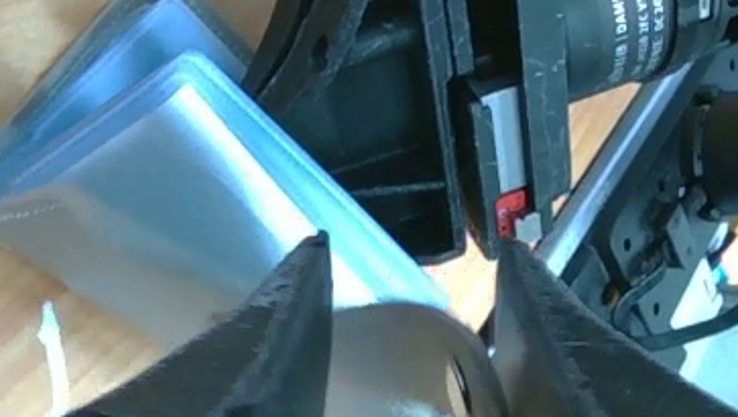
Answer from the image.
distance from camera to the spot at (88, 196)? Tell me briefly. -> Relative to the camera, the spot at (88, 196) sits at a depth of 18.9 centimeters.
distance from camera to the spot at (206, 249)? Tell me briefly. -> Relative to the camera, the spot at (206, 249) sits at a depth of 18.9 centimeters.
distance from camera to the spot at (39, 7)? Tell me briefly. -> Relative to the camera, the spot at (39, 7) sits at a depth of 21.5 centimeters.
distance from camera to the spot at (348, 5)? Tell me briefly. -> Relative to the camera, the spot at (348, 5) sits at a depth of 17.7 centimeters.
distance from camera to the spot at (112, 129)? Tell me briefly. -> Relative to the camera, the spot at (112, 129) sits at a depth of 18.2 centimeters.
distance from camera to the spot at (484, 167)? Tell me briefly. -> Relative to the camera, the spot at (484, 167) sits at a depth of 19.8 centimeters.
